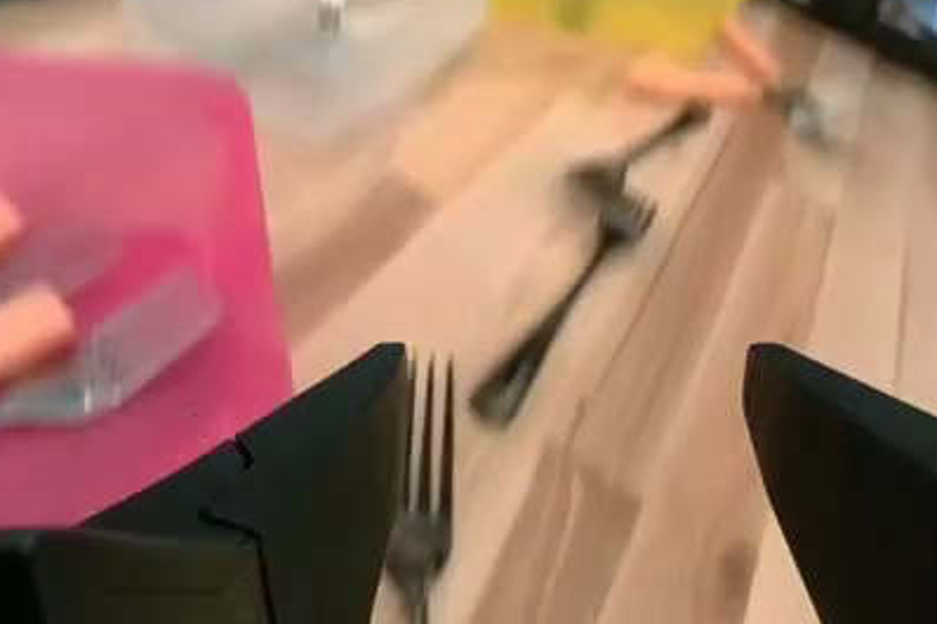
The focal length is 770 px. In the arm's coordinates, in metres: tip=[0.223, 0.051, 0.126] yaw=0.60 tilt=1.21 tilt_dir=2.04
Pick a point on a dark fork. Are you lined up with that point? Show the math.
Dark fork: pixel (417, 556)
Going straight down, the gripper lands: below the picture
Error right in the picture ~ 0.007 m
Error up in the picture ~ 0.038 m
Picture right, in the arm's axes = (cos(yaw), sin(yaw)) = (cos(0.60), sin(0.60)) = (0.825, 0.565)
Picture up, in the arm's axes = (-sin(yaw), cos(yaw)) = (-0.565, 0.825)
Move = error right * picture right + error up * picture up = 0.007 * (0.825, 0.565) + 0.038 * (-0.565, 0.825) = (-0.016, 0.035) m
Goal = tip + move = (0.223, 0.051) + (-0.016, 0.035) = (0.207, 0.086) m
Distance to move = sqrt((-0.016)**2 + 0.035**2) = 0.038 m
Lined up (within 0.02 m)? 0.038 >= 0.02, so no
